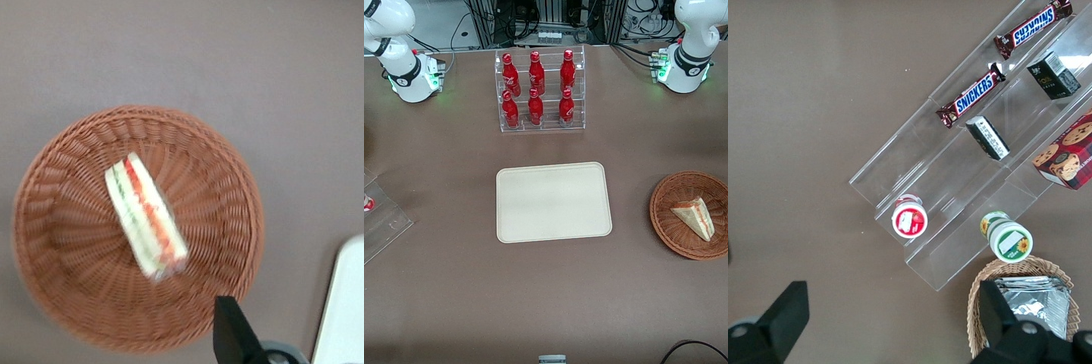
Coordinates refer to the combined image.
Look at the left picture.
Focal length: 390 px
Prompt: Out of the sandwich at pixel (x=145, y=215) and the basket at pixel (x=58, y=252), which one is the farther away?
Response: basket

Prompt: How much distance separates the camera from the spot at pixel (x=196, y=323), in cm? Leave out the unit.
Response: 48.0

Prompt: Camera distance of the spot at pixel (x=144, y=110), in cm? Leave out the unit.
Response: 44.2

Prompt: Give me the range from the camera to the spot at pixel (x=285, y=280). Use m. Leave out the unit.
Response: 0.542

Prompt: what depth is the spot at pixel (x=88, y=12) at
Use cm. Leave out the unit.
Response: 48.2

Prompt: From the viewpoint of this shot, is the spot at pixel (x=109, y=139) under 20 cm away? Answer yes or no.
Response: No.

